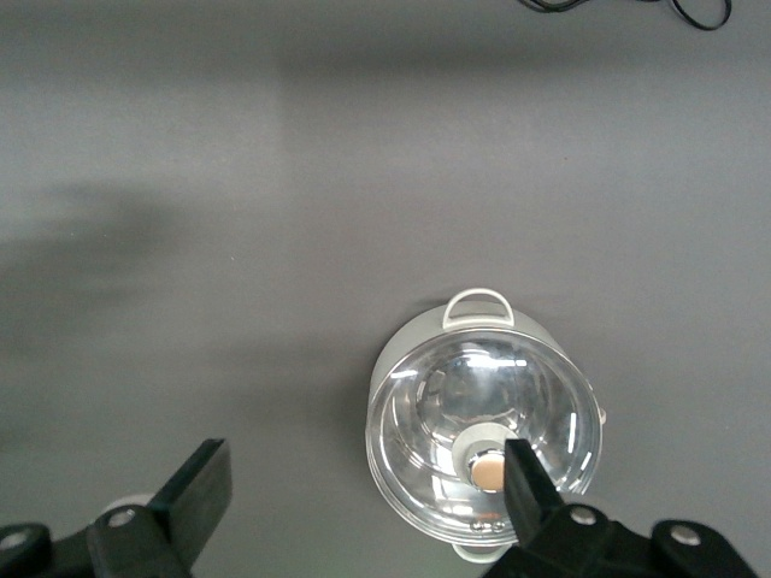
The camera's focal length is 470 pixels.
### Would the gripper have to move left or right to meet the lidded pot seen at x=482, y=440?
right

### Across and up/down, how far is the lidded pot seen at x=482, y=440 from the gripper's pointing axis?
10.0 cm right and 10.9 cm down

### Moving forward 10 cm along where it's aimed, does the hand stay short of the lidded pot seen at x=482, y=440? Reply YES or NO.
YES

